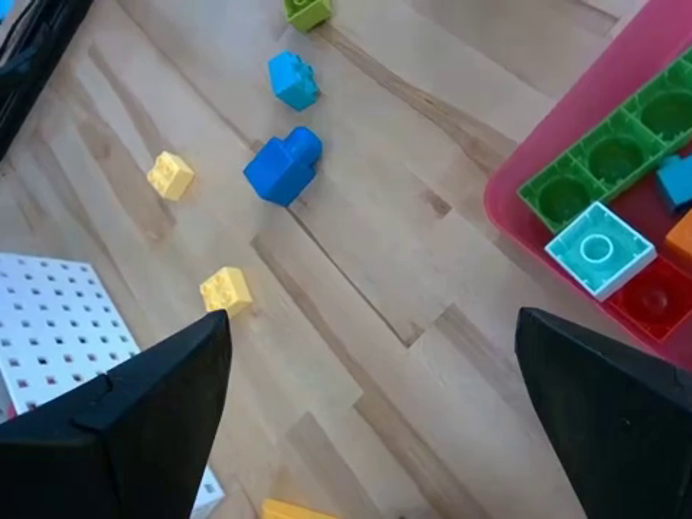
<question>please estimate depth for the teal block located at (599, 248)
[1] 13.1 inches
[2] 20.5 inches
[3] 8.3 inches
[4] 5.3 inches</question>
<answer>3</answer>
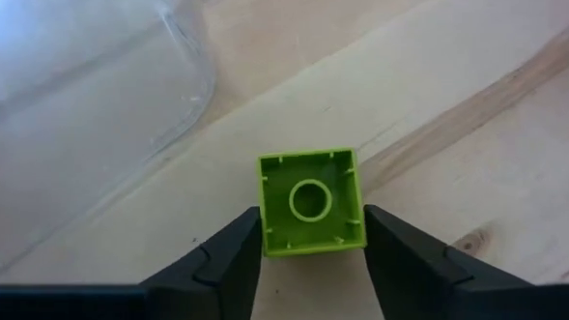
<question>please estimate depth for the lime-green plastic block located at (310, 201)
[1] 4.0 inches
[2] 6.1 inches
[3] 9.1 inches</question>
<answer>1</answer>
